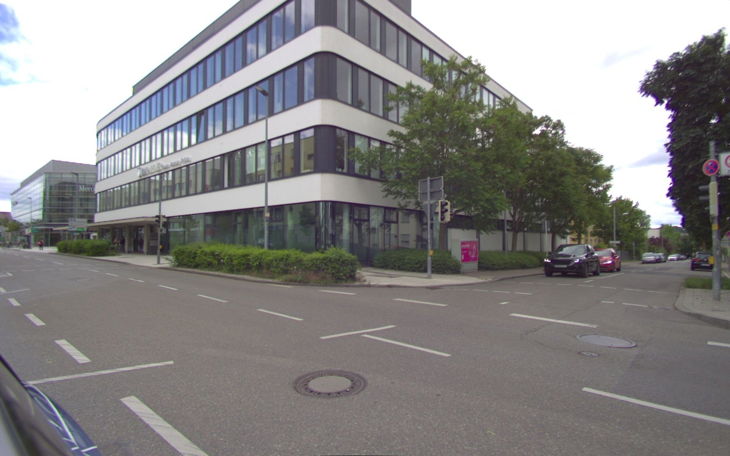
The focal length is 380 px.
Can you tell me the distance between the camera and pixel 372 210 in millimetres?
21484

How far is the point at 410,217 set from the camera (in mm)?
28735

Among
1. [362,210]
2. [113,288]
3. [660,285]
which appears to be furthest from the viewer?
[362,210]

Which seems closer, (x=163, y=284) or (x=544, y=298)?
(x=544, y=298)

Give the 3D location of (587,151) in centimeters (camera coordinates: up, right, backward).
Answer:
(632, 1969, -3274)

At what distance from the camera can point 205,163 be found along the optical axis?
90.3 ft

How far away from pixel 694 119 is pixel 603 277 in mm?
7591

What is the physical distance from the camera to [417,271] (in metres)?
18.8

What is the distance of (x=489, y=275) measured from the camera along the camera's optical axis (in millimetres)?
17283

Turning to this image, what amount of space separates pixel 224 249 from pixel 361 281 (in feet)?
25.8

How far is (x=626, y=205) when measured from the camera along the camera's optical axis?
183 feet

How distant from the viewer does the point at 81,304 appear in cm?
835

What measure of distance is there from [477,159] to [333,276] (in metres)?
11.0

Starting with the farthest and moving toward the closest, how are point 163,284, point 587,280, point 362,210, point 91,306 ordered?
1. point 362,210
2. point 587,280
3. point 163,284
4. point 91,306

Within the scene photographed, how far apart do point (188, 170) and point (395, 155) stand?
695 inches

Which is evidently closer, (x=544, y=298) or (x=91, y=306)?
(x=91, y=306)

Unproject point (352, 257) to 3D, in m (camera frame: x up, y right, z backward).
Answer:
(-1.14, -0.26, -14.45)

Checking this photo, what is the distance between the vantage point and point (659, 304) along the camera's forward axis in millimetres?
9353

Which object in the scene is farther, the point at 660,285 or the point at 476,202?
the point at 476,202

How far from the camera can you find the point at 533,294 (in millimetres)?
10785

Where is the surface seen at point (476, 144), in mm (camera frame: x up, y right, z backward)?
(4089, 5975, -19359)

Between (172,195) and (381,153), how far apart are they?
65.0 feet

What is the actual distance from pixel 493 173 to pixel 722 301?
10.2m
